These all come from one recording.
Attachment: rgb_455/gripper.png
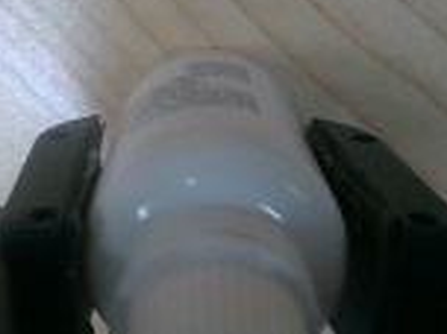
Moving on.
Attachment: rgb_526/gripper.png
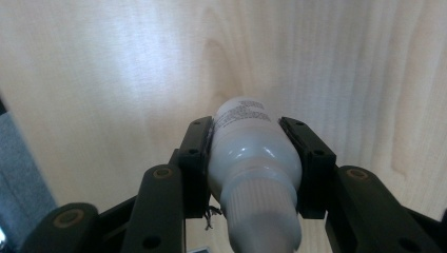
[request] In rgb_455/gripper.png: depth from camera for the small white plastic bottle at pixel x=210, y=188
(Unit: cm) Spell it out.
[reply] seven centimetres
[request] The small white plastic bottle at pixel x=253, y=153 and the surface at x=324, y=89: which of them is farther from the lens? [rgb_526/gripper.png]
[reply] the surface at x=324, y=89
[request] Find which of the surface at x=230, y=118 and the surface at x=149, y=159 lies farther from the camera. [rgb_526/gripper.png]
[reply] the surface at x=149, y=159
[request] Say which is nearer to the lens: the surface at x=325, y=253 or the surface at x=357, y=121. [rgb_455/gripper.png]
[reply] the surface at x=325, y=253
